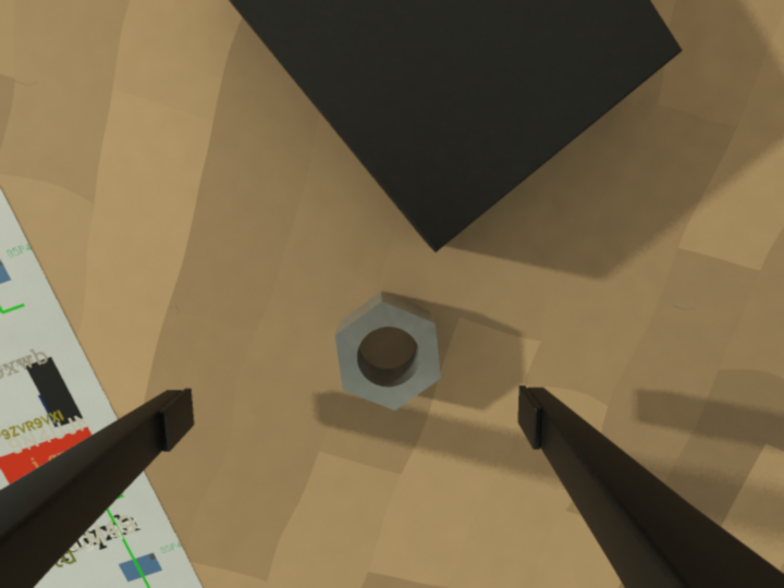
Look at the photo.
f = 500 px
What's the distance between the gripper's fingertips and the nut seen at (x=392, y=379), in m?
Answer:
0.018 m
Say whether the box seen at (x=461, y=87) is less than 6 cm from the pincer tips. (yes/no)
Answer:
No
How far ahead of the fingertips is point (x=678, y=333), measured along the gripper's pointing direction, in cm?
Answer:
2.7 cm
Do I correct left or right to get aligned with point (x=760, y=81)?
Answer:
Right
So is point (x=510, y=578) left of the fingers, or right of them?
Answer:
Right
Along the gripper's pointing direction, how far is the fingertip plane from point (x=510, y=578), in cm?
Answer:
2.8 cm
